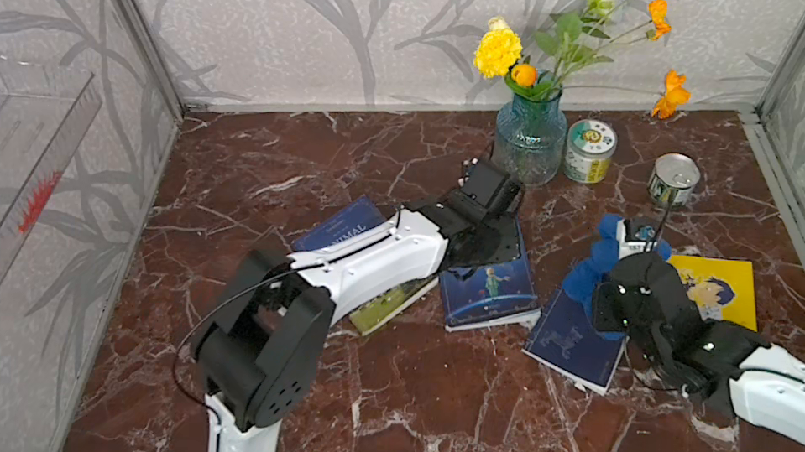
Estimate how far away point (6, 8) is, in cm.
80.3
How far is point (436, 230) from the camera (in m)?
0.654
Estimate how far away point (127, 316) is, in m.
0.957
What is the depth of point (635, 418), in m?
0.856
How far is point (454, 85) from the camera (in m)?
1.235
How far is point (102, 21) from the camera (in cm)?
102.4
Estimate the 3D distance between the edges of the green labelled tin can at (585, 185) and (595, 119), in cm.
11.9
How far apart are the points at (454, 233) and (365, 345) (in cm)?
35.5
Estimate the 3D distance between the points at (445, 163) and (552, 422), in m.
0.493
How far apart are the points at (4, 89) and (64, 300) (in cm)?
32.5
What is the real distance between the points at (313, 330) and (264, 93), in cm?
84.8
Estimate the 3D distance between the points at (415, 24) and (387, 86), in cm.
16.1
